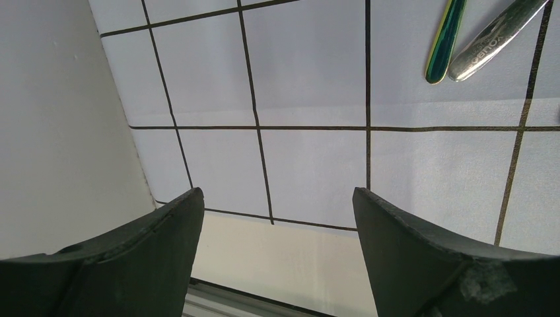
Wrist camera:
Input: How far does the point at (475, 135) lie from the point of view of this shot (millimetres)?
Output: Somewhere near 165 mm.
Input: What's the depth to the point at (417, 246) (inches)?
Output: Close to 3.1 in.
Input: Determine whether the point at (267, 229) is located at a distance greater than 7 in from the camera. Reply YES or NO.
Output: YES
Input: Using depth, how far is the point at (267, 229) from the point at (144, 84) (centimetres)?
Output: Looks like 16.9 cm.
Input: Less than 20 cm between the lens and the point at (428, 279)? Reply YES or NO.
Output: YES
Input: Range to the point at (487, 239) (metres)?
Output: It's roughly 0.186 m from the lens.
